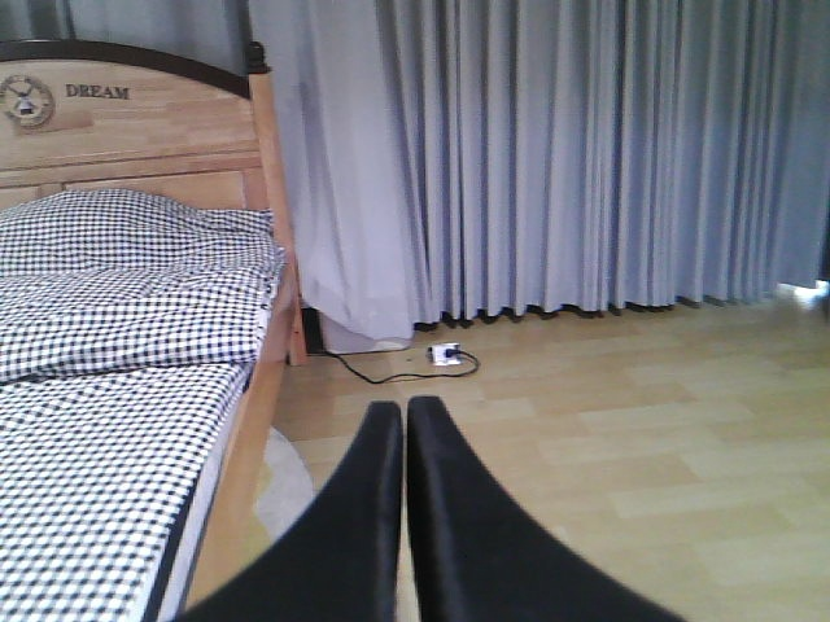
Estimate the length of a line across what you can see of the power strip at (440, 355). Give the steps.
Real size ≈ 11.9 cm
Edge pixels: (427, 355), (459, 355)
Size in pixels = 459 − 427 = 32 px
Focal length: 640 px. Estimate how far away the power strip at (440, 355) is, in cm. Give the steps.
Distance from the camera = focal length × real size / size in pixels = 640 × 11.9 / 32 = 238.0 cm
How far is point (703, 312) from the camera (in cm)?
261.1
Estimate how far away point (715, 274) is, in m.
2.63
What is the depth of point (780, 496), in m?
1.55
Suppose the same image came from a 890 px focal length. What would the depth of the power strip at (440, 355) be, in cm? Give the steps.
Distance from the camera = focal length × real size / size in pixels = 890 × 11.9 / 32 = 331.0 cm
